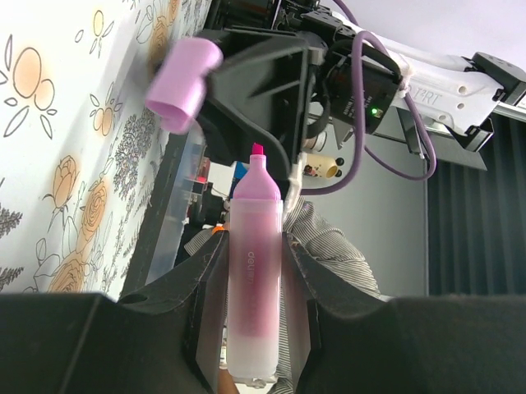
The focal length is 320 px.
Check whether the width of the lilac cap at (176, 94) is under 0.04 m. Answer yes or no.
yes

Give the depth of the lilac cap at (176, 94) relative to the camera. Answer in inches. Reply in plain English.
In this image, the depth of the lilac cap at (176, 94) is roughly 5.6 in.

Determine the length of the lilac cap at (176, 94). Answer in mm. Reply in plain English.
In real life, the lilac cap at (176, 94) is about 45 mm long.

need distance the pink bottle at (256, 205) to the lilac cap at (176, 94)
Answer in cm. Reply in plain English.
The distance separating the pink bottle at (256, 205) and the lilac cap at (176, 94) is roughly 6.0 cm.

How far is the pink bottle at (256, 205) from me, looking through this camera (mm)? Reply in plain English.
The depth of the pink bottle at (256, 205) is 138 mm.

